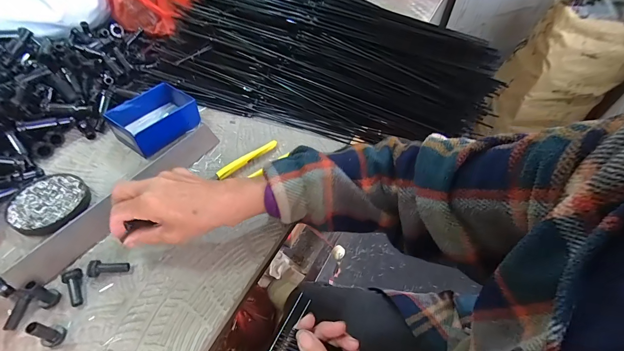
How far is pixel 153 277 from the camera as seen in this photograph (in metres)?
0.334

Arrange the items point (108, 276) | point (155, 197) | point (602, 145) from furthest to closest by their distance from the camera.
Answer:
point (108, 276)
point (155, 197)
point (602, 145)

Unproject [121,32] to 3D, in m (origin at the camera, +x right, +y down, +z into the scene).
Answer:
(-0.415, -0.312, 0.657)

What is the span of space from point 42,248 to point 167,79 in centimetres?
34.9

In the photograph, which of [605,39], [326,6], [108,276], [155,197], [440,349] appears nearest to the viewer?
[155,197]

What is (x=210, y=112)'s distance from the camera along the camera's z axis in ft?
1.721

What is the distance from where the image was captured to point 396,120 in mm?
476

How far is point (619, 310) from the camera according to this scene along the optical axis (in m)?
0.157

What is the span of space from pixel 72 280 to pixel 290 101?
0.378m

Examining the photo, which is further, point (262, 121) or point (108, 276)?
point (262, 121)

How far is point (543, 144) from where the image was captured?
0.227 metres

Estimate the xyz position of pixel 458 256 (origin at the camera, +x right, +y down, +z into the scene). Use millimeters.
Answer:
(149, 83, 309)

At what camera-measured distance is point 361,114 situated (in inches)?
19.36

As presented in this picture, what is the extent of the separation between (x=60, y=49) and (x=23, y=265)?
0.384 meters

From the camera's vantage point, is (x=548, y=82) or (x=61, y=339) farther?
(x=548, y=82)

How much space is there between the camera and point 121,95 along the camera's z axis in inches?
20.46

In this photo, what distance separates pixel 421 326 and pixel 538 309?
281mm

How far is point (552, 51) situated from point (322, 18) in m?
1.046

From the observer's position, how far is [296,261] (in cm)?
119.8

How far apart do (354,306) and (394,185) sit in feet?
0.909

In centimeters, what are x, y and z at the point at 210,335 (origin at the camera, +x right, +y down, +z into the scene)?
(-10.0, 15.8, 29.8)

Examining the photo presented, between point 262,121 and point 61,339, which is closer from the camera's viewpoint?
point 61,339

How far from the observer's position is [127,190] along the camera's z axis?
0.303 m
